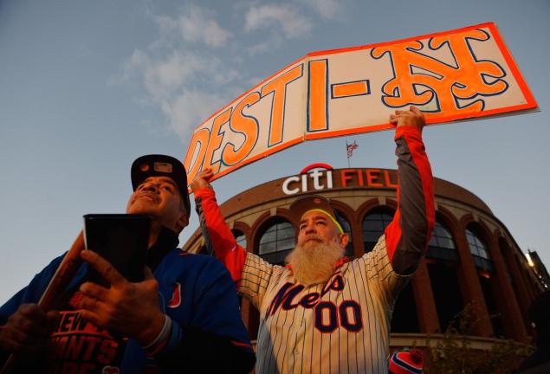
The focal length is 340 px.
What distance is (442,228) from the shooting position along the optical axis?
63.4 feet

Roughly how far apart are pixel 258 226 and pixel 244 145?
649 inches

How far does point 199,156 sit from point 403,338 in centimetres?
1446

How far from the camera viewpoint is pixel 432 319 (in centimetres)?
1587

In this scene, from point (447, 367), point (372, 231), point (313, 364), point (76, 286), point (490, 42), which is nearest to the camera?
point (76, 286)

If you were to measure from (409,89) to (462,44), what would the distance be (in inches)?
33.8

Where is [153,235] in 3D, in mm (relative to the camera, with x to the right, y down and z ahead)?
(-790, 319, 2207)

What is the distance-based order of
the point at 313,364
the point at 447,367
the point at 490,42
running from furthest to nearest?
the point at 447,367 > the point at 490,42 > the point at 313,364

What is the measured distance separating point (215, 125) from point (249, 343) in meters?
3.25

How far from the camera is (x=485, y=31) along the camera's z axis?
345 centimetres

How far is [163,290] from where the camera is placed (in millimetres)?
1723

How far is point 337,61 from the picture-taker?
377 centimetres

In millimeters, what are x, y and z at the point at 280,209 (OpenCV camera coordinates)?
(305, 1346, 19875)

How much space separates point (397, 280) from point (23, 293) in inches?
101

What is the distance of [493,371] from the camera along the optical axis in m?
13.2

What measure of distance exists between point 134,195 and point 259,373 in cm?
175

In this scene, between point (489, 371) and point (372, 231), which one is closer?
point (489, 371)

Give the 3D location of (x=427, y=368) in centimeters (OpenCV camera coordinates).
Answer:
(607, 723, 1350)

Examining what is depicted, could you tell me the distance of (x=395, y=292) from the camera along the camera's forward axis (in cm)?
274

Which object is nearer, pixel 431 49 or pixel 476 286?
pixel 431 49

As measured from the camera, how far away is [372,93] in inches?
129

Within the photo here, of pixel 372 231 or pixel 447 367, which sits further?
pixel 372 231

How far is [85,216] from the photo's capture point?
1.11 metres
